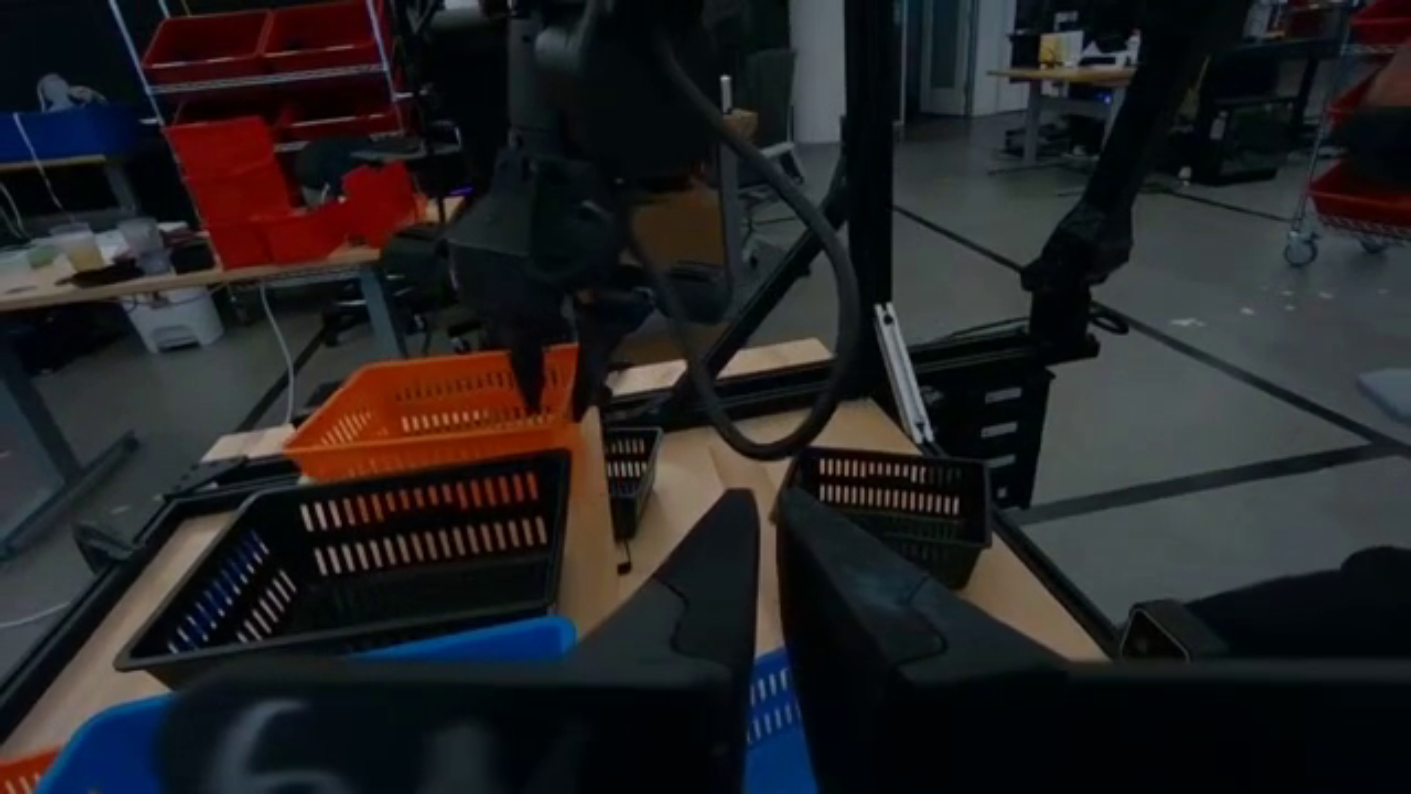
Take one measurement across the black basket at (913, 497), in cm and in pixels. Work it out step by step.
True size ≈ 14.0 cm
Edges: (845, 450), (989, 540)
Size in the image = sqrt((989 - 845)^2 + (540 - 450)^2) = 170 px
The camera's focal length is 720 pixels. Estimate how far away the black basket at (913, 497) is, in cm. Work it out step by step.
Depth = focal length * true size / size in the image = 720 * 14.0 / 170 = 59.3 cm
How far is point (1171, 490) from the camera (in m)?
2.061
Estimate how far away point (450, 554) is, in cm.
36.1
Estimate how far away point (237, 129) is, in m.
1.930
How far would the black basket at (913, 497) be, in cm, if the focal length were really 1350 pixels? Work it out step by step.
Depth = focal length * true size / size in the image = 1350 * 14.0 / 170 = 111.2 cm
